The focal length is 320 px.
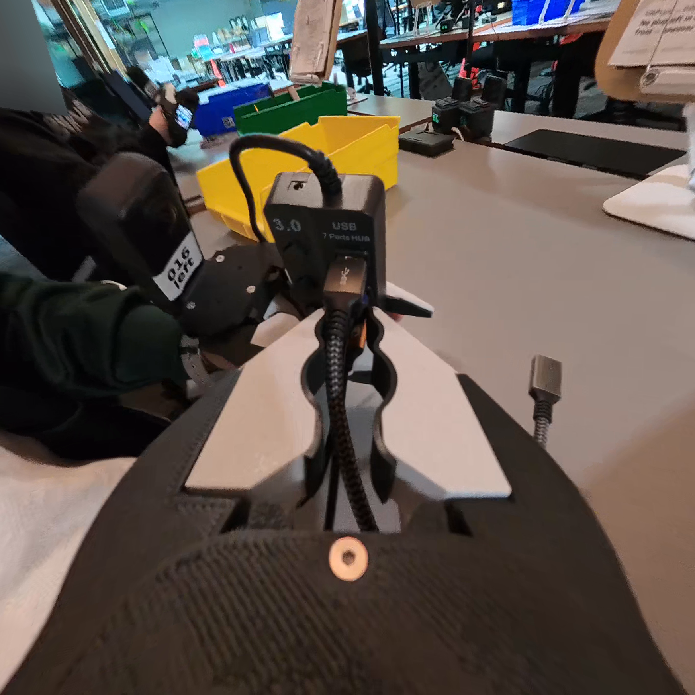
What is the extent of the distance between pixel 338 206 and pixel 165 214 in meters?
0.108

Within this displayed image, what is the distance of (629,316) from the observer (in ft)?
0.945

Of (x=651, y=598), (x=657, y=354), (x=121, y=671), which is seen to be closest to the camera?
(x=121, y=671)

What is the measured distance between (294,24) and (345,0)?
5.471 m

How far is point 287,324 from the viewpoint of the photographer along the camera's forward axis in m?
0.196

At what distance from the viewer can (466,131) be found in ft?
2.177

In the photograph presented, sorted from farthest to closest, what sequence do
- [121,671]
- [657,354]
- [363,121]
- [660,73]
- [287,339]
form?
[363,121]
[660,73]
[657,354]
[287,339]
[121,671]

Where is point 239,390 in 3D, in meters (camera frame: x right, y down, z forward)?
(-0.029, 0.012, 0.088)

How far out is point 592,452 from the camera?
0.221m

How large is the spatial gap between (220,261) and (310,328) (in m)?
0.146

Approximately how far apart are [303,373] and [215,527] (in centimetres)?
4.4

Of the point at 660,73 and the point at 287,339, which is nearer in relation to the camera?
the point at 287,339

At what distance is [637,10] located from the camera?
0.291 m

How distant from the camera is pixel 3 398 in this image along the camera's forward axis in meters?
0.245

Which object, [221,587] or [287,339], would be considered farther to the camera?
[287,339]

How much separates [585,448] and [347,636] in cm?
24.6

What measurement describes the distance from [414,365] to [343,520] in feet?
0.568

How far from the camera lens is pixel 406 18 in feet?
10.659

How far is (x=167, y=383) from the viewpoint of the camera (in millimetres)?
1219

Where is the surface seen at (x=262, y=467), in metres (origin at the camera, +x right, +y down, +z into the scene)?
(-0.018, 0.025, 0.068)

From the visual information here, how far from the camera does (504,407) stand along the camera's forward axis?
0.838ft

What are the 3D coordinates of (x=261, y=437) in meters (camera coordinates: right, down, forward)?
(-0.020, 0.021, 0.075)

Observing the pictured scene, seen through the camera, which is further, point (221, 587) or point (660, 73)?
point (660, 73)
